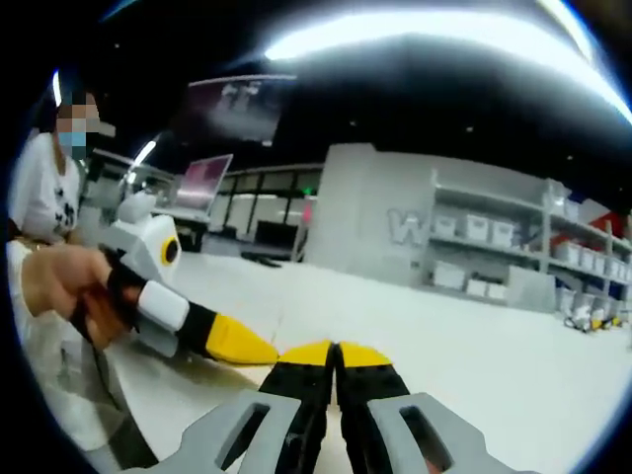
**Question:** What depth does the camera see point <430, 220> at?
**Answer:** roughly 81in

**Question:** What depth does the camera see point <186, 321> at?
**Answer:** roughly 4in

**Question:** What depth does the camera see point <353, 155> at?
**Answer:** roughly 123in

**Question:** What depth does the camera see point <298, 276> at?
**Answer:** roughly 30in

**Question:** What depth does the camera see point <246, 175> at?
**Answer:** roughly 189in

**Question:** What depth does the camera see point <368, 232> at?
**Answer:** roughly 117in

